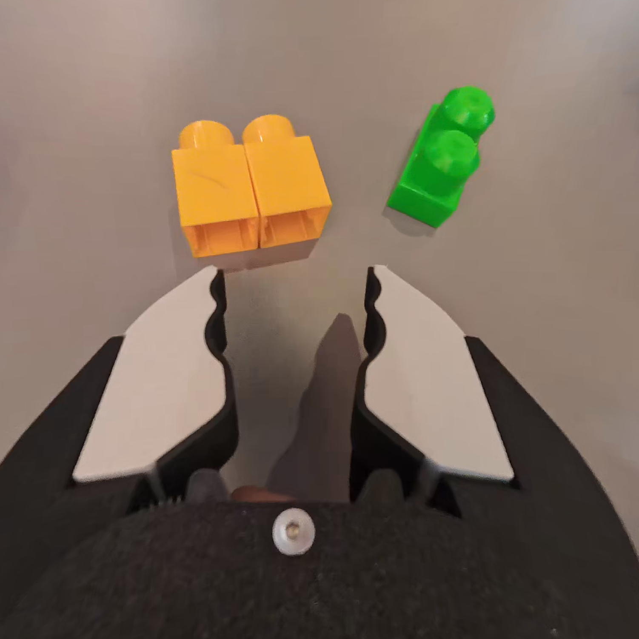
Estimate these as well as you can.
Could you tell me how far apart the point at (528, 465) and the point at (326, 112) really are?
20.2 centimetres
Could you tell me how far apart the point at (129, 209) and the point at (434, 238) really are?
15.9 centimetres
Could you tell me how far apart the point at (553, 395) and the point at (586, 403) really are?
1.8 centimetres
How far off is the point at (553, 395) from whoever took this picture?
17.8 centimetres
